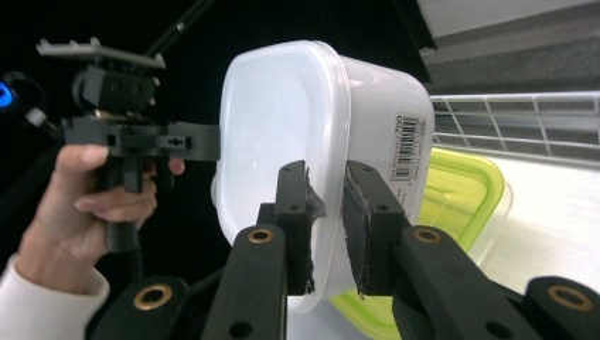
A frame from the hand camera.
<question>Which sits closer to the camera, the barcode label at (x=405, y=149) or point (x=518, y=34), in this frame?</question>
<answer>The barcode label at (x=405, y=149), it seems.</answer>
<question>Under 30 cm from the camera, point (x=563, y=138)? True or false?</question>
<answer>true</answer>
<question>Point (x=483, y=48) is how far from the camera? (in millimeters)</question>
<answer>About 1639 mm.</answer>
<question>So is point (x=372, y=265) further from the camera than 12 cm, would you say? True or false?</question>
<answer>false</answer>
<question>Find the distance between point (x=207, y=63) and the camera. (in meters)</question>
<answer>It's roughly 1.148 m from the lens.</answer>
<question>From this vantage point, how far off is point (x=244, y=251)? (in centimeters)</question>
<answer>Around 6.6 cm.</answer>
